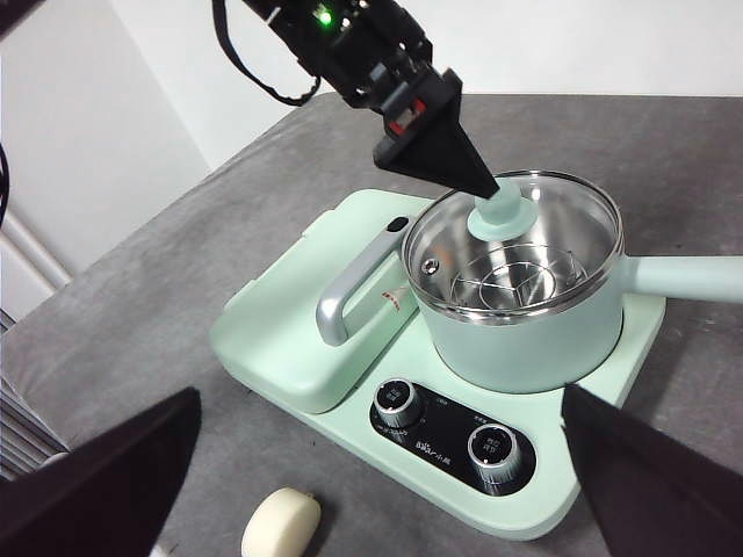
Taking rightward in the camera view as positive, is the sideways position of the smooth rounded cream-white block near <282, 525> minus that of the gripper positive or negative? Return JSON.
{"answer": "negative"}
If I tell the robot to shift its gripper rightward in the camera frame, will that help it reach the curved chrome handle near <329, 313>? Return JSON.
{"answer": "no"}
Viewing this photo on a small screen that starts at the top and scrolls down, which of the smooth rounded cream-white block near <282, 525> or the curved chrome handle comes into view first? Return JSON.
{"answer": "the curved chrome handle"}
